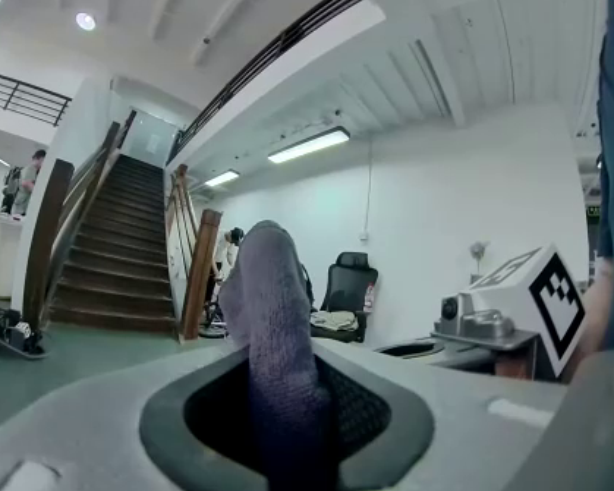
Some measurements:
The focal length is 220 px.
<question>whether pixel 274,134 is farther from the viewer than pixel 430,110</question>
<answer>Yes.</answer>
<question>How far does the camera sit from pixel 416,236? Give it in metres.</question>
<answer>I'd estimate 1.9 m.</answer>
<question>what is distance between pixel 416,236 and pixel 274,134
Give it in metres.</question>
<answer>About 2.2 m.</answer>
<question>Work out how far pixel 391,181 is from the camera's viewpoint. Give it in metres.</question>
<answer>Maybe 2.2 m.</answer>
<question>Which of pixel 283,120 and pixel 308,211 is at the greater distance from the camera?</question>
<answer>My answer is pixel 308,211.</answer>
